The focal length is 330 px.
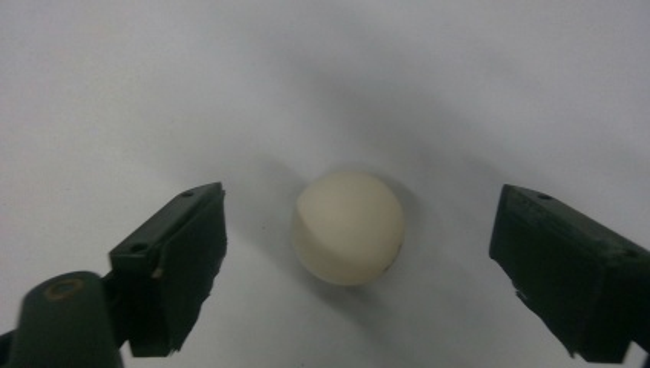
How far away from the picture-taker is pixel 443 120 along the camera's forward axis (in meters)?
0.143

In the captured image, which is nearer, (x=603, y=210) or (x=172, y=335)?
(x=172, y=335)

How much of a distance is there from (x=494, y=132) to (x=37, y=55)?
199 mm

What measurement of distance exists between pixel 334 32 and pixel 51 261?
0.500 ft

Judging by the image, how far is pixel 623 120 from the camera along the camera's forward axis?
144 millimetres

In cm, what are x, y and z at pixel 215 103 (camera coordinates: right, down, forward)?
(-4.7, -3.4, 14.2)

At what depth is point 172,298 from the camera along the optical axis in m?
0.066

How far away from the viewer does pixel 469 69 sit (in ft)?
0.477

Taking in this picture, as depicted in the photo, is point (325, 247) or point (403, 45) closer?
point (325, 247)

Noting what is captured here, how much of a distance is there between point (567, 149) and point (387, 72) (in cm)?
8.5

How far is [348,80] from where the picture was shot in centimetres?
14.4

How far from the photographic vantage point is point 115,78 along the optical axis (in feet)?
0.467

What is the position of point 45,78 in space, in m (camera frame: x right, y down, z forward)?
(-0.120, -0.045, 0.142)

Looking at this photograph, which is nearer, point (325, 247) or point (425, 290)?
point (325, 247)

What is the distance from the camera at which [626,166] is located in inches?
5.61

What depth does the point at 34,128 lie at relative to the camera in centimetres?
14.0

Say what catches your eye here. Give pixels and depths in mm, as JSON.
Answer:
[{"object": "cream ball", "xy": [348, 227], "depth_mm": 102}]

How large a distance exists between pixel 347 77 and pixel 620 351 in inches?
4.78
